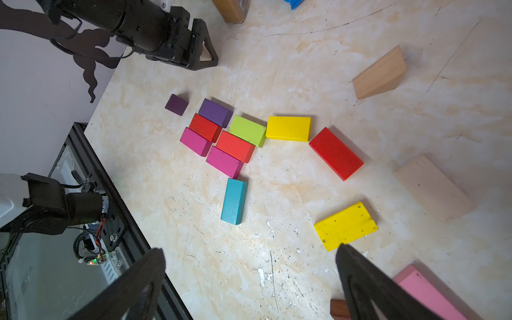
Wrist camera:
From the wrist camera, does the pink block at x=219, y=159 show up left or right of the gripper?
Left, as far as I can tell.
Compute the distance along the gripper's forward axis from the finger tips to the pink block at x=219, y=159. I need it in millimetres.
Approximately 198 millimetres.
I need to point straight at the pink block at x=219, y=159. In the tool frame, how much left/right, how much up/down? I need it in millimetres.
In the gripper's own frame, pointing the fingers straight at the pink block at x=219, y=159 calls for a shift of 51 millimetres to the left and 51 millimetres down.
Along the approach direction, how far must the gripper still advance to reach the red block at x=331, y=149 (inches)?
About 5.6 inches, forward only.
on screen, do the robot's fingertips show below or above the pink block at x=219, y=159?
In the camera image, the robot's fingertips are below the pink block at x=219, y=159.
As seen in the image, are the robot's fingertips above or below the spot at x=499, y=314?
In the image, the robot's fingertips are above the spot at x=499, y=314.
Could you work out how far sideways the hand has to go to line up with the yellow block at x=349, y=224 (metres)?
Roughly 0.113 metres to the right for the yellow block at x=349, y=224.
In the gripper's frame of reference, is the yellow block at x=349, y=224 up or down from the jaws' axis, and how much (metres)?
The up/down offset of the yellow block at x=349, y=224 from the tool axis, in the gripper frame, is 0.072 metres down.
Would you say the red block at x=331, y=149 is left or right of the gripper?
I'd say right.
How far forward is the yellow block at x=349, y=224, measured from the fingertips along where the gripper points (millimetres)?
Looks like 89 millimetres.
